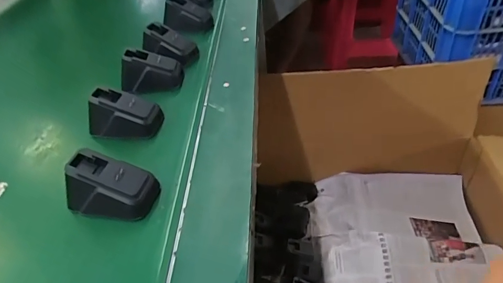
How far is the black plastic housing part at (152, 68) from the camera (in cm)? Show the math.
Edges: (121, 71), (183, 71)
Real span ≈ 7.4 cm
Span in pixels = 183 − 121 = 62 px
Focal length ≈ 380 px
Depth = focal length × real span / span in pixels = 380 × 7.4 / 62 = 45.4 cm
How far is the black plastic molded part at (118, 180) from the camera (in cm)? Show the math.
Edges: (64, 167), (155, 201)
Real span ≈ 7.7 cm
Span in pixels = √((155 − 64)² + (201 − 167)²) = 97 px
Depth = focal length × real span / span in pixels = 380 × 7.7 / 97 = 30.2 cm
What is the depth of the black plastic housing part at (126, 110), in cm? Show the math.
Edges: (88, 112), (164, 116)
Real span ≈ 7.5 cm
Span in pixels = √((164 − 88)² + (116 − 112)²) = 76 px
Depth = focal length × real span / span in pixels = 380 × 7.5 / 76 = 37.5 cm
